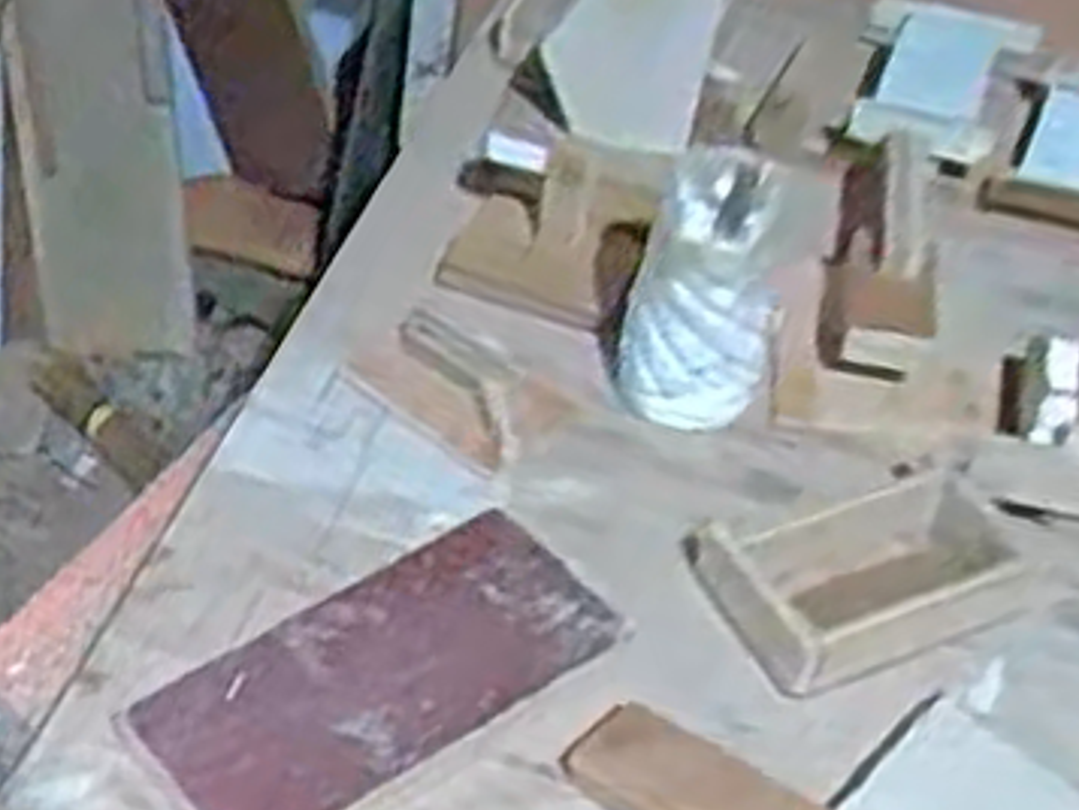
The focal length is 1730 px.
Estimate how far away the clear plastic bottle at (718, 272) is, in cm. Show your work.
Edge pixels: (744, 148), (672, 430)
True size ≈ 13.0 cm
Apparent size = √((744 − 672)² + (430 − 148)²) = 291 px
Depth = focal length × true size / apparent size = 1730 × 13.0 / 291 = 77.3 cm
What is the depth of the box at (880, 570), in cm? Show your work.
Edge pixels: (724, 622), (1005, 528)
True size ≈ 12.4 cm
Apparent size = √((1005 − 724)² + (622 − 528)²) = 296 px
Depth = focal length × true size / apparent size = 1730 × 12.4 / 296 = 72.5 cm
